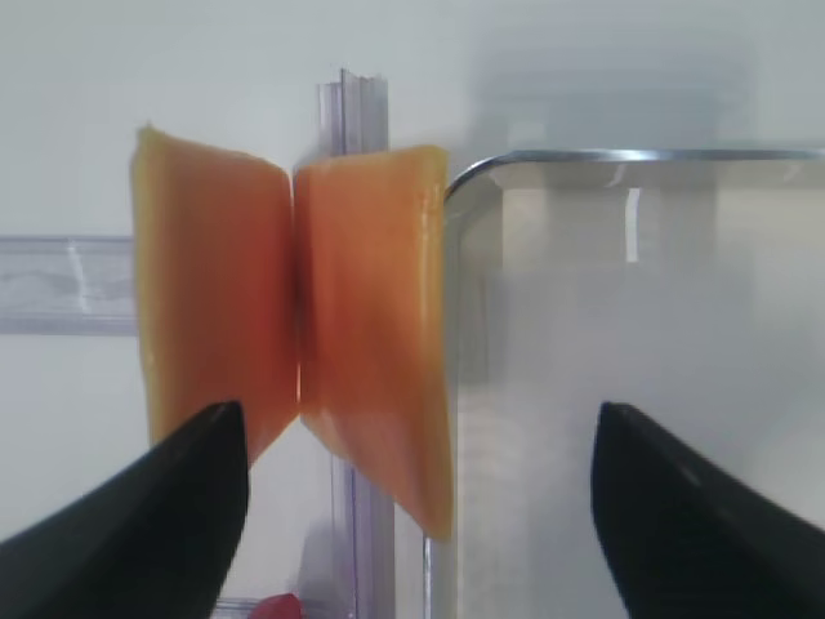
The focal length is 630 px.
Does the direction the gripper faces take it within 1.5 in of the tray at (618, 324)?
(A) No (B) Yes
A
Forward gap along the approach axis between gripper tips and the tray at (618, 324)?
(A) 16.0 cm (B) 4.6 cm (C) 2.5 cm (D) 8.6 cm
D
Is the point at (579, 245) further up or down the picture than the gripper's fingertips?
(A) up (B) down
A
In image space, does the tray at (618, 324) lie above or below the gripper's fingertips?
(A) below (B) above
B
